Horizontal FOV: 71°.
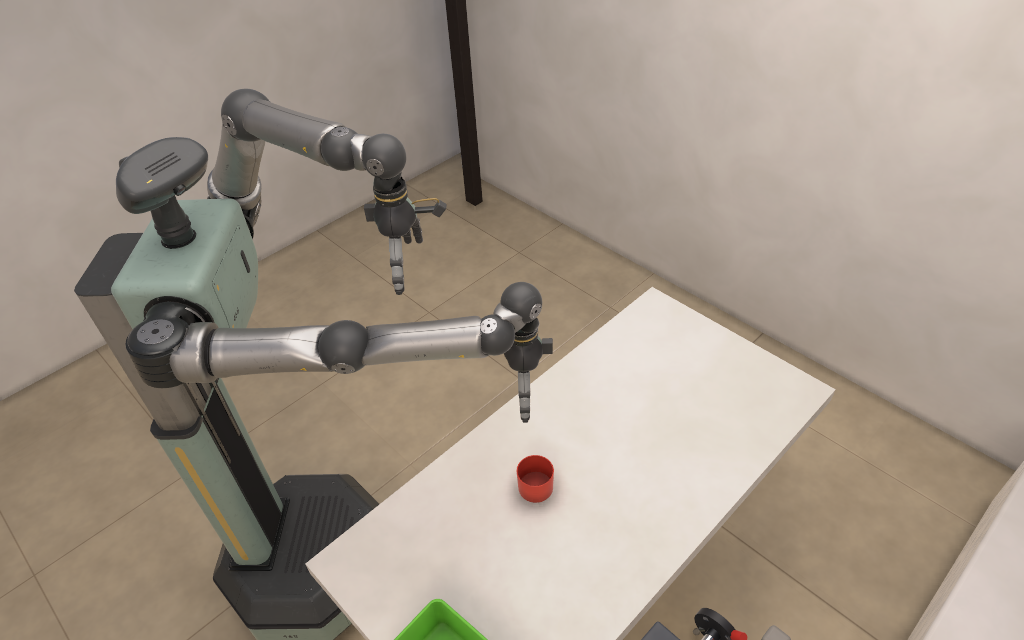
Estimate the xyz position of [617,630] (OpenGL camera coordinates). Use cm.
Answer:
(22.3, -65.7, -152.7)

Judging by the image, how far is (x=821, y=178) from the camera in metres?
2.599

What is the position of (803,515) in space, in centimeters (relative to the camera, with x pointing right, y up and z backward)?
(103.3, -69.3, -255.8)

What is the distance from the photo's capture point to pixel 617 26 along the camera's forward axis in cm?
290.0

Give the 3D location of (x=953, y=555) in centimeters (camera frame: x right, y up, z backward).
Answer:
(148.6, -79.3, -242.9)

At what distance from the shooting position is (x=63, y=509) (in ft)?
8.862

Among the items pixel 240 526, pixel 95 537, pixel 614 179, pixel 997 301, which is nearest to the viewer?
pixel 240 526

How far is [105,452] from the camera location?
2.882 metres

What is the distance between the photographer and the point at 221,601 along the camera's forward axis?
242.0cm

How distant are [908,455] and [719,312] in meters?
0.968

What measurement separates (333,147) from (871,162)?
1950 millimetres

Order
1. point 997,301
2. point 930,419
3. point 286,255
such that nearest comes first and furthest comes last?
point 997,301 < point 930,419 < point 286,255

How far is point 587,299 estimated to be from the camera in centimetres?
340.4

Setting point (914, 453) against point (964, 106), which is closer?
point (964, 106)

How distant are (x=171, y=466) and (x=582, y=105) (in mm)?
2305

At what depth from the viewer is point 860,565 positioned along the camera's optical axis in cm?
241.8

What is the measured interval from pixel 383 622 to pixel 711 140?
7.108 feet

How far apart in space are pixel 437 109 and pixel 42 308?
2.194 m

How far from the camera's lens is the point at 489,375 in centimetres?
308.9

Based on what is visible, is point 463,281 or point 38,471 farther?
point 463,281

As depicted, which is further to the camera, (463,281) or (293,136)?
(463,281)

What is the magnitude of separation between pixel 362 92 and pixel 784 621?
299.7 centimetres

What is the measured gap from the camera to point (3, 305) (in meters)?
2.920
